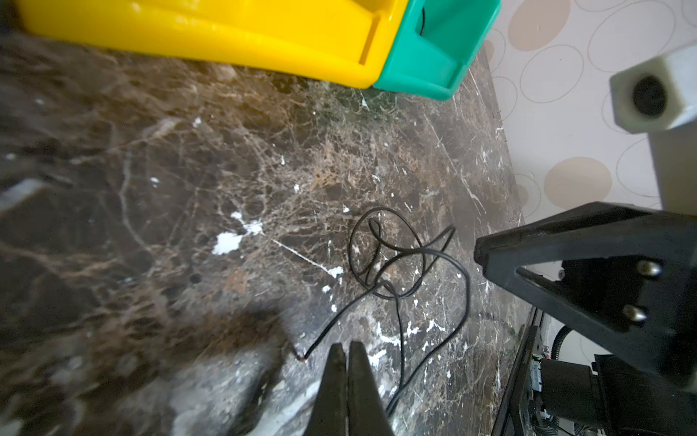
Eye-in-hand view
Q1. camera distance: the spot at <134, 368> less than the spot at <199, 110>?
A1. yes

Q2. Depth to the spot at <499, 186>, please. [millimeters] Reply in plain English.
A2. Approximately 416 mm.

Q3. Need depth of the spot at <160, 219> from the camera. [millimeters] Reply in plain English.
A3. The depth is 80 mm.

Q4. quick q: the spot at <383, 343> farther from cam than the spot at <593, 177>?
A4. no

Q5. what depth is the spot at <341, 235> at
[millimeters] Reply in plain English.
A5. The spot at <341, 235> sits about 135 mm away.

